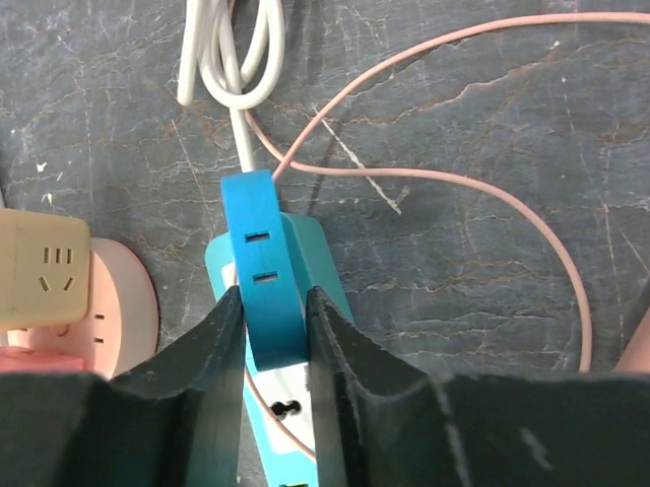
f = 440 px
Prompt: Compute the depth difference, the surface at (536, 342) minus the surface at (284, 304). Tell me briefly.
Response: About 5.0 cm further away.

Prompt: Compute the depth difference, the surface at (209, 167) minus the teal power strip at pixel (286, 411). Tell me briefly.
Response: About 5.6 cm further away.

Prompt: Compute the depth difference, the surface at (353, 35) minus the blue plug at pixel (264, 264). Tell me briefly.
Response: About 8.1 cm further away.

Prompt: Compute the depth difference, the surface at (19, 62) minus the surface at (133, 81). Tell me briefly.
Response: About 4.5 cm further away.

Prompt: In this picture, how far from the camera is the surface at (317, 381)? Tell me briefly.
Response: That's 10.6 cm.

